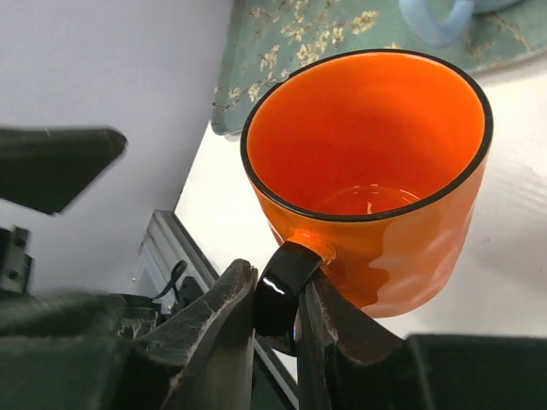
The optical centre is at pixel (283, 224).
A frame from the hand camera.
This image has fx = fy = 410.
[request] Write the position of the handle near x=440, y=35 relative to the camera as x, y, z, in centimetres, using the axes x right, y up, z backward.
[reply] (10.3, 12.4, -26.6)
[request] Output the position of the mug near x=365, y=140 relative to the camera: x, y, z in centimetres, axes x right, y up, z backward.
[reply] (3.9, 4.0, -19.3)
